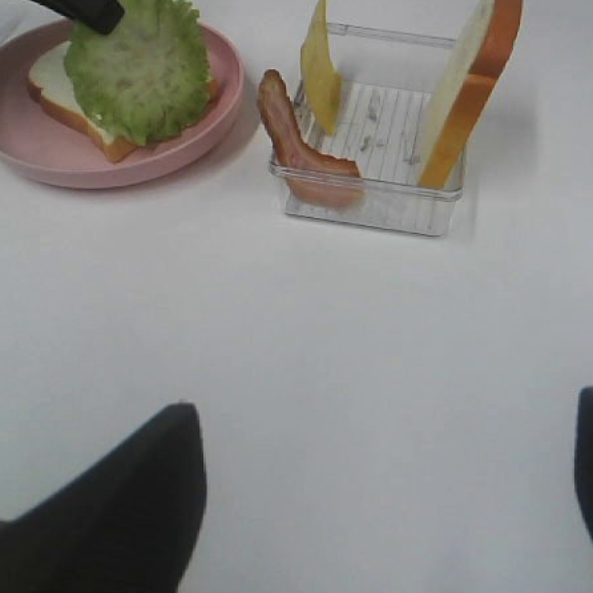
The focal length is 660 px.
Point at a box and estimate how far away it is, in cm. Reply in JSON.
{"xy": [390, 69], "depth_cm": 57.8}
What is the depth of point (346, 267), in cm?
45.2
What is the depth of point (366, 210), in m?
0.46
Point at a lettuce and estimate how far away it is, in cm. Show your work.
Pixel: (138, 79)
Opposite edges: (69, 78), (205, 46)
Size in pixels = sqrt((205 - 69)**2 + (78 - 46)**2) = 140 px
True size ~ 10.1 cm
Depth = focal length * true size / size in pixels = 660 * 10.1 / 140 = 47.6 cm
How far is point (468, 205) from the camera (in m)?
0.50
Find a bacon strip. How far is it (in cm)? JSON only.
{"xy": [293, 152], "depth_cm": 45.3}
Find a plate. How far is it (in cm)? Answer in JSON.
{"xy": [36, 145], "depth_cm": 50.4}
